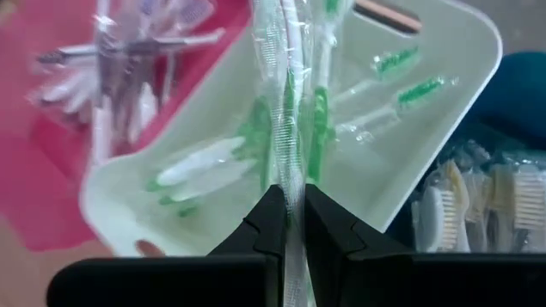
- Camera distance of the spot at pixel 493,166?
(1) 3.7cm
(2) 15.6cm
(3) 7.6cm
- 2
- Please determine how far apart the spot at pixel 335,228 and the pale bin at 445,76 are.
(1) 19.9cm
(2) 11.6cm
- 2
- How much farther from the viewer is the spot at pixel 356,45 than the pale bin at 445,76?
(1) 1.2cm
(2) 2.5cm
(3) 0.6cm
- 2
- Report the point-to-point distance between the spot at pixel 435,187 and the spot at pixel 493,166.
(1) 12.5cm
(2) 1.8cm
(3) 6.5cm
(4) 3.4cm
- 4
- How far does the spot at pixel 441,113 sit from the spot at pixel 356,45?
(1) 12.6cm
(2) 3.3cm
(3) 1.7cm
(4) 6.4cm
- 4
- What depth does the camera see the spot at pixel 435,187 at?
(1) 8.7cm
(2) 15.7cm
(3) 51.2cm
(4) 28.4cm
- 2
